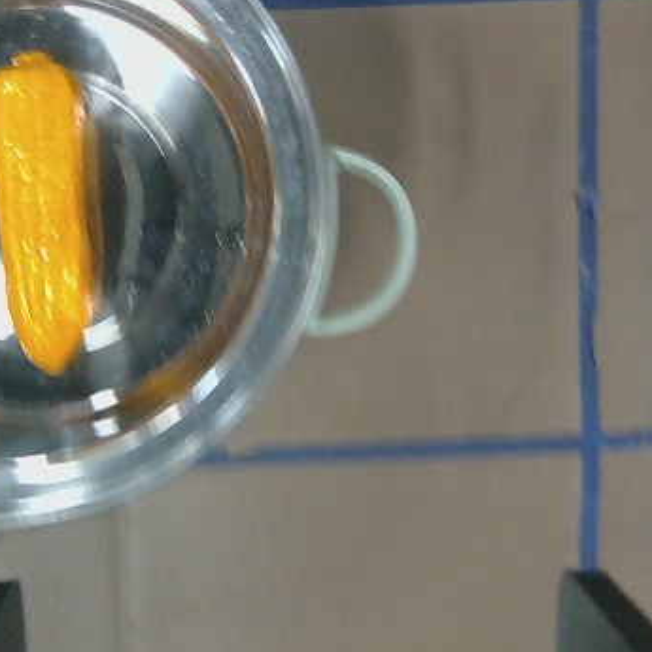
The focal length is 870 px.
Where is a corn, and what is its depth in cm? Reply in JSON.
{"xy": [33, 95], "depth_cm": 36.0}
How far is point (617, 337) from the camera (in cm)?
45.3
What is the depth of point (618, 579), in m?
0.46
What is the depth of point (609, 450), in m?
0.46
